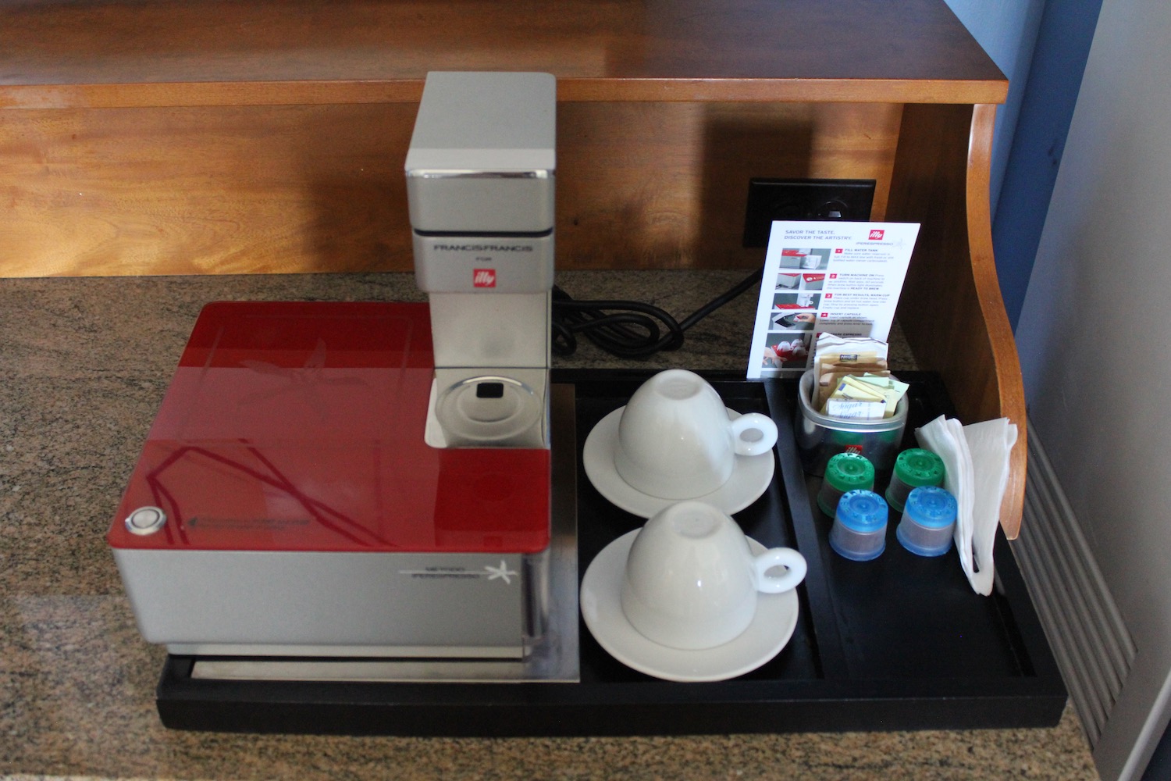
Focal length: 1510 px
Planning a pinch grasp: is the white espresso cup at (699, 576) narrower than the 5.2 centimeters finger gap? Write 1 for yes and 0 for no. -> 0
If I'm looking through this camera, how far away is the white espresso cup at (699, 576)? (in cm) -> 80.9 centimeters
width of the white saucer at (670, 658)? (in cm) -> 11.3 centimeters
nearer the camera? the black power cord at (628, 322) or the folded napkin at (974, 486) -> the folded napkin
